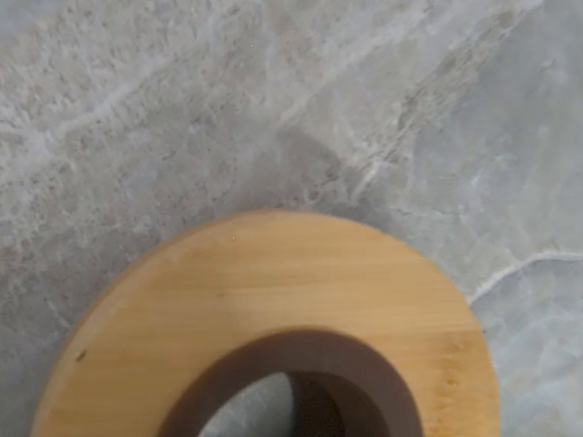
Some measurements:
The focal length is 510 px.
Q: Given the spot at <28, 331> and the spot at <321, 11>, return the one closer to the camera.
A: spot at <28, 331>
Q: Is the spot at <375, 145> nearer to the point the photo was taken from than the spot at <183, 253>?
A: no
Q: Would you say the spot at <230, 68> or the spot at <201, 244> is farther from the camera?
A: spot at <230, 68>
